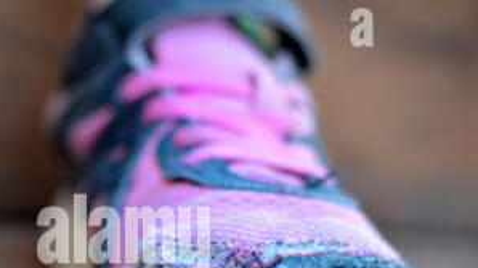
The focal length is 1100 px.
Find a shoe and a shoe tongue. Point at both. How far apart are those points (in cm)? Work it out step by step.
Shoe: at (259, 227), depth: about 27.7 cm
Shoe tongue: at (209, 47), depth: about 35.8 cm
Offset across the image: about 6.1 cm
Depth offset = 35.8 - 27.7 = 8.1 cm
Straight-line distance = sqrt(offset across the image^2 + depth offset^2) = sqrt(6.1^2 + 8.1^2) = 10.1 cm
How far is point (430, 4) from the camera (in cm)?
47.2
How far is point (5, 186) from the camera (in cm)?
46.9
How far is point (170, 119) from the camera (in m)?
0.34
